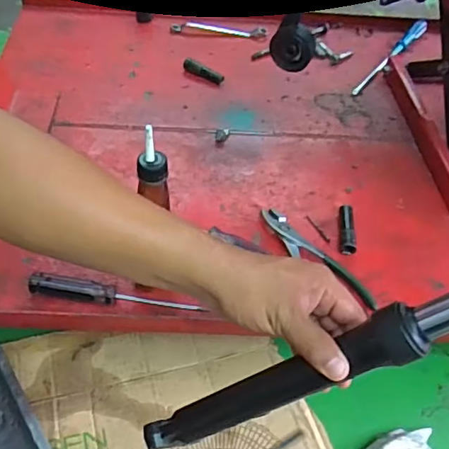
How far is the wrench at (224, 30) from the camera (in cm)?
102.3
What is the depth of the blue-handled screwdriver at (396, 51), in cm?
99.2
